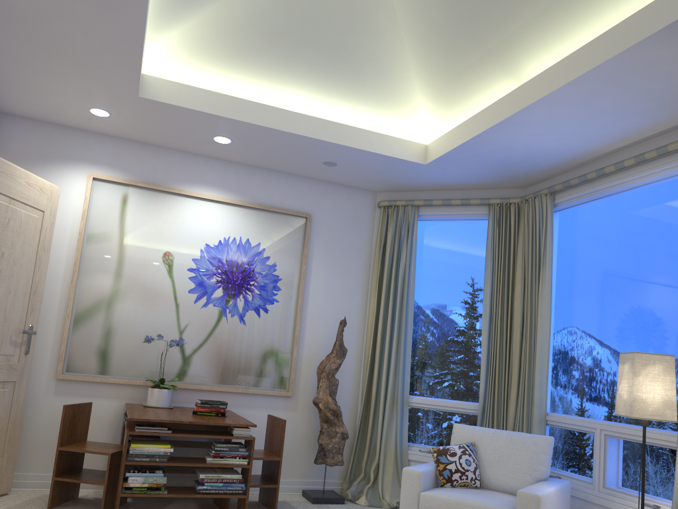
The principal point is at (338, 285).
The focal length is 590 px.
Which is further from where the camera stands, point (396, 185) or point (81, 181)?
point (396, 185)

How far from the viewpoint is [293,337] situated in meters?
4.63

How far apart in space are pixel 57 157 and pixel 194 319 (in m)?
1.49

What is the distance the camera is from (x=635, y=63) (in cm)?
270

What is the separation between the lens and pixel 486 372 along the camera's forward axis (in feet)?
14.4

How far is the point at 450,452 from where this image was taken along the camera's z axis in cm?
355

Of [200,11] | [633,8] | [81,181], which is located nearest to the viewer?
[633,8]

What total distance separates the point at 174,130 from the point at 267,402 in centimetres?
211

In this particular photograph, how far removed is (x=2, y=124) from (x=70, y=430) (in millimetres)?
2145

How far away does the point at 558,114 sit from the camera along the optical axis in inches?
129

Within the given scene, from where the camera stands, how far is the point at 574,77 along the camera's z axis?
2.88 m

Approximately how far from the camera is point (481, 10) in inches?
126

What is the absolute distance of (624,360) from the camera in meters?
2.96

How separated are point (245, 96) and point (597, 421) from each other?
10.1 ft

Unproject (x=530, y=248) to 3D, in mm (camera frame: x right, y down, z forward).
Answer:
(1400, -272, 4297)

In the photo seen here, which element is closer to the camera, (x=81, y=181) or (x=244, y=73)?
(x=244, y=73)

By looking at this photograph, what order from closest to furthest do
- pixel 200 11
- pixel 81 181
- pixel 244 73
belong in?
pixel 200 11 < pixel 244 73 < pixel 81 181

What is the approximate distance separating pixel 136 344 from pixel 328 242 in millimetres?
1692

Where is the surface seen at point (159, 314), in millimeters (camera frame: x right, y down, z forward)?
(-1309, 208, 4284)

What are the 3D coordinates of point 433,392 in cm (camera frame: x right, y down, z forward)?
(75, 84, 465)

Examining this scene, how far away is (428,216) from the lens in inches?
190

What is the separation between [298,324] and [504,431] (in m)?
1.78

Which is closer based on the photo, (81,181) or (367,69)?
(367,69)
